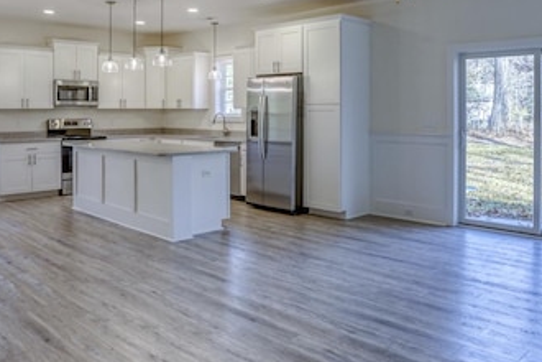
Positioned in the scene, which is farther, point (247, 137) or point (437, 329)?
point (247, 137)

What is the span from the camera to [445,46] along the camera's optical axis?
227 inches

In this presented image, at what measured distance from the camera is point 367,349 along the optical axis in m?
3.03

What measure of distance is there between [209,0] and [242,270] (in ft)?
12.1

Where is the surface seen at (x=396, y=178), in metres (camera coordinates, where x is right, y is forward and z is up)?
(1.58, 6.42, 0.05)

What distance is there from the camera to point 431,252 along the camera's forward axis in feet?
16.2

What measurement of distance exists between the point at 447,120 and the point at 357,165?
124 centimetres

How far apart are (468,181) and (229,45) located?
14.9 ft

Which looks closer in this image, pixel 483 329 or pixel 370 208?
pixel 483 329

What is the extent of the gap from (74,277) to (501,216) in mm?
4442

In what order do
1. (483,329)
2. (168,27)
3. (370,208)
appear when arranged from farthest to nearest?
(168,27) > (370,208) > (483,329)

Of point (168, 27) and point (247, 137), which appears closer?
point (247, 137)

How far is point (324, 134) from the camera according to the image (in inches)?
252

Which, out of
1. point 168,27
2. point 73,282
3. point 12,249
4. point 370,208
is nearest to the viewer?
point 73,282

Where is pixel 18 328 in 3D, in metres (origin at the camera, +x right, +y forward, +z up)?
(-1.55, 3.35, -0.89)

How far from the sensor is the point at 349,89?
6.27 m

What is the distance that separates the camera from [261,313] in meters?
3.55

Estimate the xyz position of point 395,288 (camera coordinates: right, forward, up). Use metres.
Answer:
(0.94, 3.96, -0.79)

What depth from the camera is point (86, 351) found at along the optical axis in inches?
120

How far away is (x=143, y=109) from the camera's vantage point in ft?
31.1

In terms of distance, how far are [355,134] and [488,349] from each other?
374cm

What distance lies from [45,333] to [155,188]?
2.37m

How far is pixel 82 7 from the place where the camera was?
6820 millimetres
